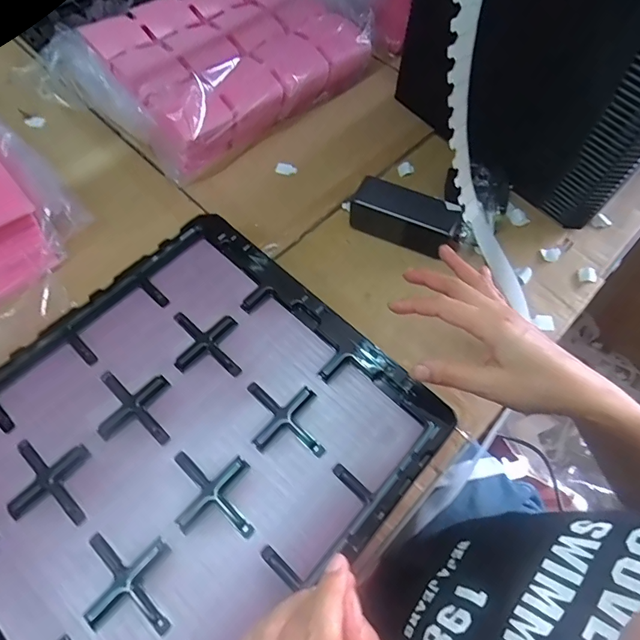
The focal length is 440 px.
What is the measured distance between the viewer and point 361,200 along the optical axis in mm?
521

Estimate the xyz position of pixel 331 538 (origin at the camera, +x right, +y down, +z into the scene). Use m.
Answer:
(0.010, 0.171, 0.357)

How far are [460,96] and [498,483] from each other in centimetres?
43.7

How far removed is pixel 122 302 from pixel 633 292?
3.582ft

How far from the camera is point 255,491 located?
0.374 meters

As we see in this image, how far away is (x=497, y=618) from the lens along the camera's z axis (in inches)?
10.72

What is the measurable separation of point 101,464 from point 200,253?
214mm

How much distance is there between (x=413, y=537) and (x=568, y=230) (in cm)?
42.4

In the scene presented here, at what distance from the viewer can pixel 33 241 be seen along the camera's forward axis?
50.7 centimetres

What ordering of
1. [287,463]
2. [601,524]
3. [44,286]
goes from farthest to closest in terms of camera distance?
[44,286] > [287,463] > [601,524]

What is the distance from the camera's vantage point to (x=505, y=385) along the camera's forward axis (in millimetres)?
327

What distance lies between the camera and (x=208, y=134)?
535 millimetres

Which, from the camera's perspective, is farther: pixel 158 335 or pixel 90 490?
pixel 158 335

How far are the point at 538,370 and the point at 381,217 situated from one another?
276 millimetres

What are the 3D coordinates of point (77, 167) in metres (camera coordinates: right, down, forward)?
(-0.319, -0.202, 0.589)

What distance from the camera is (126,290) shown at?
0.445 metres

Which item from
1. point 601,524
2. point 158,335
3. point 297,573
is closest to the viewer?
point 601,524

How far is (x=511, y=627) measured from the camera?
0.260 metres

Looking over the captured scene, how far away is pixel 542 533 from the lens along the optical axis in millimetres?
305

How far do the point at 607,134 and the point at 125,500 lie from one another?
0.550 meters

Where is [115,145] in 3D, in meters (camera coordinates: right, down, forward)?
(-0.282, -0.242, 0.615)

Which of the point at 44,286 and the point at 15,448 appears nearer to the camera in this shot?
the point at 15,448

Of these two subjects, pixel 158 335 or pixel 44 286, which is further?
pixel 44 286
